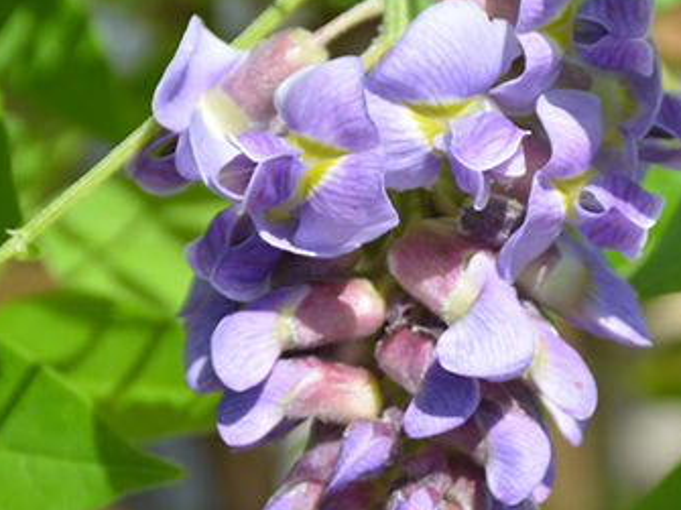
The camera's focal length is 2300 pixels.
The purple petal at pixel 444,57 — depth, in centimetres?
Approximately 22.6 centimetres

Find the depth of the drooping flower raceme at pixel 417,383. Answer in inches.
Approximately 9.3 inches

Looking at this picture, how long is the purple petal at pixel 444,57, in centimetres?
Approximately 1.5 centimetres

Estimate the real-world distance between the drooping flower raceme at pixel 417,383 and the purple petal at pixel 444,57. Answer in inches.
Approximately 1.3 inches

